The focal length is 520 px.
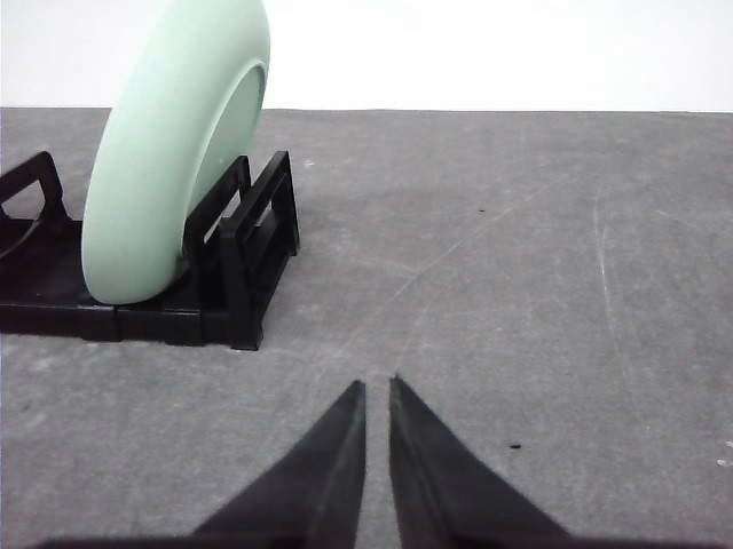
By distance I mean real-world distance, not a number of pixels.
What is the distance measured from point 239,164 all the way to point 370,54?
0.397 m

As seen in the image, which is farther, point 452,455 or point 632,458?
point 632,458

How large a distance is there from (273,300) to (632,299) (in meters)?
0.236

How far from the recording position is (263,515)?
7.1 centimetres

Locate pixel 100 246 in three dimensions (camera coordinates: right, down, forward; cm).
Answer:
(-12.2, -1.2, 23.0)

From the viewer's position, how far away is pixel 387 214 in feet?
1.461

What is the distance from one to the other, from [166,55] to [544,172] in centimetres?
39.2

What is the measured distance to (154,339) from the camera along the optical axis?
310 millimetres

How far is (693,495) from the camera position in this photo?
0.223m

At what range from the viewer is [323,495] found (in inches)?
2.97

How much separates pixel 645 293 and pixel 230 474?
27.7cm

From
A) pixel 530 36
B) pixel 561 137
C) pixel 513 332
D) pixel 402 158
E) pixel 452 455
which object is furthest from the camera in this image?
pixel 530 36

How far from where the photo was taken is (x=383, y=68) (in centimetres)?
66.3

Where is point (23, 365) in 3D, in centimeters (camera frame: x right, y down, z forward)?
(-20.0, 5.3, 29.5)

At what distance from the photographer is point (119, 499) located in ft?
0.738

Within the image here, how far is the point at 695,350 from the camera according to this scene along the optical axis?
29.8 cm

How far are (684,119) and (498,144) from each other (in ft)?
0.834

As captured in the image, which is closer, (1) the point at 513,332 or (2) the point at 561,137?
(1) the point at 513,332

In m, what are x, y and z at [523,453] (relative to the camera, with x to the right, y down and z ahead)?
(0.069, 0.084, 0.242)

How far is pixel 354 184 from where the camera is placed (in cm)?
49.7

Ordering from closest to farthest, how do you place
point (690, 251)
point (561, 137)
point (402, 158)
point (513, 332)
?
point (513, 332), point (690, 251), point (402, 158), point (561, 137)

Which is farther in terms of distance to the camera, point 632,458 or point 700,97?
point 700,97

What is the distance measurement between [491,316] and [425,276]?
0.196ft
